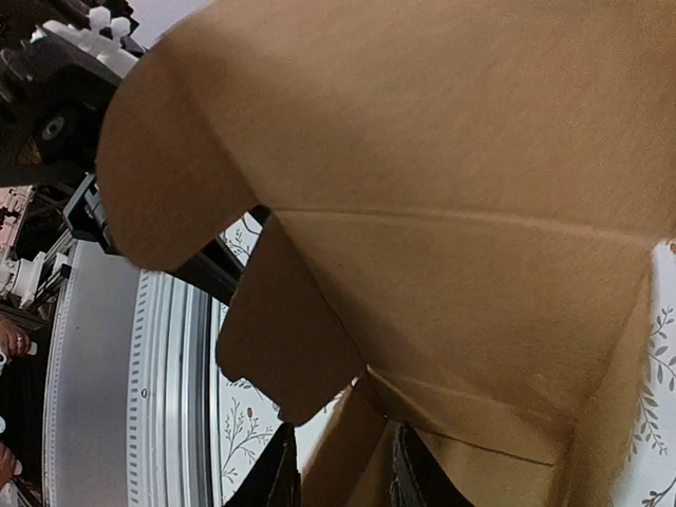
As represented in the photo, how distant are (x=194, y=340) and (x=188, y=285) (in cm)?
6.5

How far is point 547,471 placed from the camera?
13.6cm

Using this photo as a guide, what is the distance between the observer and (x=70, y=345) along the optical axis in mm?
520

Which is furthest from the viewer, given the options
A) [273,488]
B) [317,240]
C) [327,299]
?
[327,299]

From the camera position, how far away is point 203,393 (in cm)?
29.5

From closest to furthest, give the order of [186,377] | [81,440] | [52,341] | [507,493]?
1. [507,493]
2. [186,377]
3. [81,440]
4. [52,341]

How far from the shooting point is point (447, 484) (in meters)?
0.061

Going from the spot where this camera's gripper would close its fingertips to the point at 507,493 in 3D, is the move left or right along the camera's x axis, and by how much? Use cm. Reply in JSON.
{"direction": "right", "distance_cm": 8.6}

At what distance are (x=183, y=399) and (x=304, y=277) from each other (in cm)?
27.7

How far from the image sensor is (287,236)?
0.327ft

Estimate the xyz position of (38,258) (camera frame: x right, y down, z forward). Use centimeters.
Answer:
(-87.9, 2.1, 79.9)

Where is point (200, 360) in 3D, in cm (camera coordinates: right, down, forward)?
(-13.2, 10.4, 31.4)

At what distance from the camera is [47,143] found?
0.224ft

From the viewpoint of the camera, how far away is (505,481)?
0.487 feet

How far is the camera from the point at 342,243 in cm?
9.0

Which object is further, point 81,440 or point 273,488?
point 81,440

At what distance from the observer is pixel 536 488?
13.7cm

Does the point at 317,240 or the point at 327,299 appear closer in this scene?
the point at 317,240

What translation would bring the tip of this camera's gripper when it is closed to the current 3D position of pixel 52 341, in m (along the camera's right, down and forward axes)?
(-0.627, 0.145, 0.503)

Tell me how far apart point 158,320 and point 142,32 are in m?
0.573

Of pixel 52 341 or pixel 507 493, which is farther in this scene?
pixel 52 341

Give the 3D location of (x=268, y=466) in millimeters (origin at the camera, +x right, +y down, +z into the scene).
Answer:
(-16, 48, 69)

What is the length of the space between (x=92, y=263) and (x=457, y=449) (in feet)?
2.205

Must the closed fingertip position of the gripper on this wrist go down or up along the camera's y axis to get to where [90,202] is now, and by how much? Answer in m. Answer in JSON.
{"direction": "up", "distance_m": 0.073}

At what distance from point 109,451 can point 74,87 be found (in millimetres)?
471

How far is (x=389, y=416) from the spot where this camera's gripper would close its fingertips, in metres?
0.105

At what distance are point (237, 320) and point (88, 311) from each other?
0.585 meters
